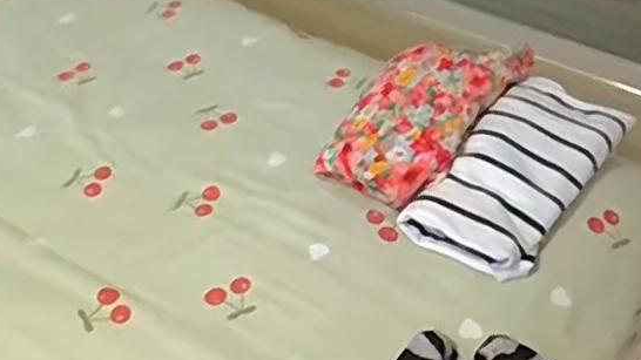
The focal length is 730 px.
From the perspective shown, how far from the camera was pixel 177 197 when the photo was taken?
81.6cm

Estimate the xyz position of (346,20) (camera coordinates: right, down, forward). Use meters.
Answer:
(0.072, -0.410, 1.885)

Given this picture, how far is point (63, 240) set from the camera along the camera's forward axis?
2.544 feet

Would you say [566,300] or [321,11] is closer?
[566,300]

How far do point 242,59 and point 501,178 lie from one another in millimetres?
407

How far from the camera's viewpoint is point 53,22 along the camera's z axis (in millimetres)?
1080

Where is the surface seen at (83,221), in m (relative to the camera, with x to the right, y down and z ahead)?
(-0.245, 0.043, 0.797)

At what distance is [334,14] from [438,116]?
1.169 meters

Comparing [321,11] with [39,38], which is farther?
[321,11]

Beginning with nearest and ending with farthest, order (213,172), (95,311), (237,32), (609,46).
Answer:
(95,311), (213,172), (237,32), (609,46)

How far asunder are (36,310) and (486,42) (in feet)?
4.293

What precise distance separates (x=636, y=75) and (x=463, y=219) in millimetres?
989

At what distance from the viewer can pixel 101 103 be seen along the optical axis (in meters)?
0.944

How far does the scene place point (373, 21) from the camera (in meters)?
1.842

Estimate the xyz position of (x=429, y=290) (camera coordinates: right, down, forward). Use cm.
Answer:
(10.8, 10.9, 71.1)

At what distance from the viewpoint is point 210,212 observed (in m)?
0.795

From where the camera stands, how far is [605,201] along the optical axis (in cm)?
78.7

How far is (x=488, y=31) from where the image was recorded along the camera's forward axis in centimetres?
171.7

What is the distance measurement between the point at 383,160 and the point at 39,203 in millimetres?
373

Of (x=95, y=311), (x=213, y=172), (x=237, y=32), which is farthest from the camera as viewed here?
(x=237, y=32)

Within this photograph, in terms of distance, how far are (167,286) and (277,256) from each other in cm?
10.9

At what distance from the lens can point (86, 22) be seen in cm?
107.4

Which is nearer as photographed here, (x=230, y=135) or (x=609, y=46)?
(x=230, y=135)
